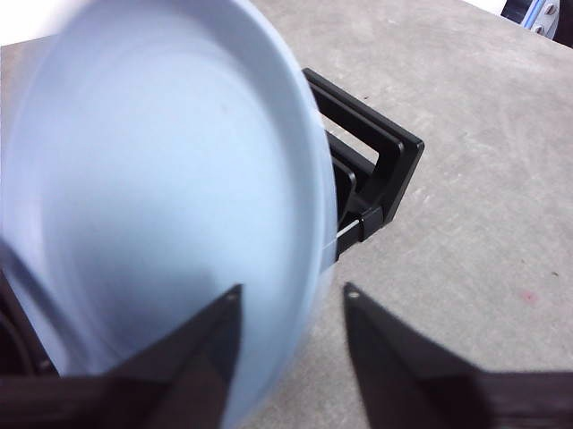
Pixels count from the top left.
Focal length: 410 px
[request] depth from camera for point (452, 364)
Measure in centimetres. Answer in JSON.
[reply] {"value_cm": 8.2}
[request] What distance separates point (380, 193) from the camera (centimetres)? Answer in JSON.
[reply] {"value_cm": 29.7}
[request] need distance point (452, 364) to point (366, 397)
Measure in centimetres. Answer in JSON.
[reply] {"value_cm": 3.3}
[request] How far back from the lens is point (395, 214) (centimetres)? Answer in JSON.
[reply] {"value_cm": 32.3}
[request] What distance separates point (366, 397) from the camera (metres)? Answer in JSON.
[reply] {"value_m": 0.107}
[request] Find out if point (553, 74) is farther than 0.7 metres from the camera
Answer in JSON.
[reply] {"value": false}
